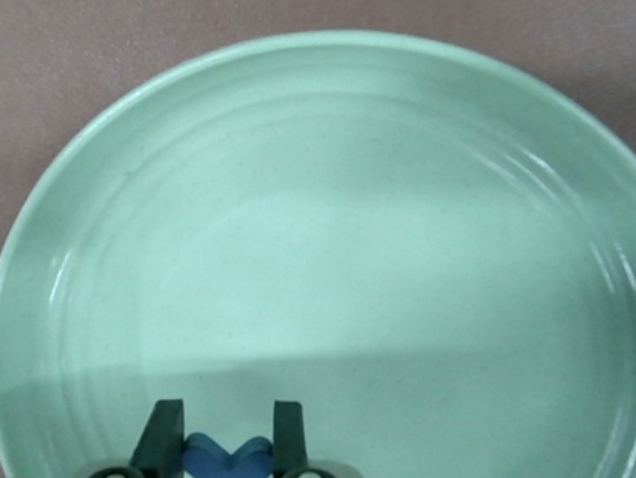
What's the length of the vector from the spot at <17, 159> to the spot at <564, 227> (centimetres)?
16.1 cm
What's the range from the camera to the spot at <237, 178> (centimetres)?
17.2 cm
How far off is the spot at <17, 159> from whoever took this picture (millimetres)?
177 mm
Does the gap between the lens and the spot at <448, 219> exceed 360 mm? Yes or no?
no
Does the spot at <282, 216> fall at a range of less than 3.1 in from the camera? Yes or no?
no
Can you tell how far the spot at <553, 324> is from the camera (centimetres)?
17.9 cm
